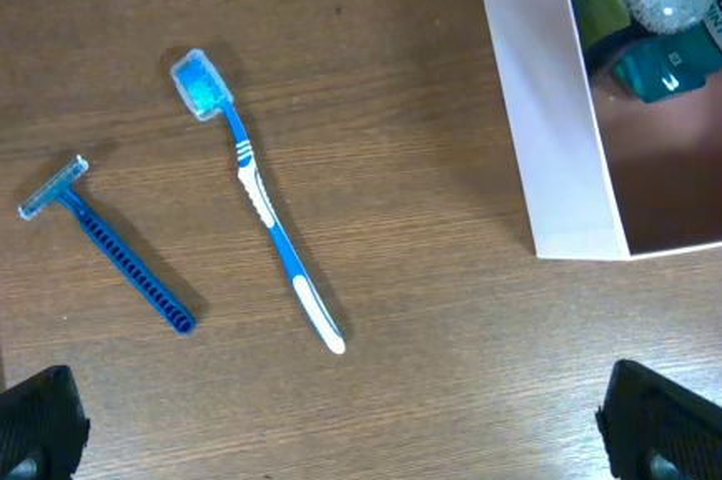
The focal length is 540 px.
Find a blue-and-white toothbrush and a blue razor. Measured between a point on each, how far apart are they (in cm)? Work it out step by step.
Blue-and-white toothbrush: at (200, 83), depth ≈ 30.3 cm
Blue razor: at (55, 191), depth ≈ 29.6 cm
Difference across the image ≈ 9.9 cm
Depth difference = 30.3 - 29.6 = 0.7 cm
Straight-line distance = √(difference across the image² + depth difference²) = √(9.9² + 0.7²) = 9.9 cm
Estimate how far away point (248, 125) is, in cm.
31.6
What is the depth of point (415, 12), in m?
0.330
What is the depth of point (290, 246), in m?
0.303
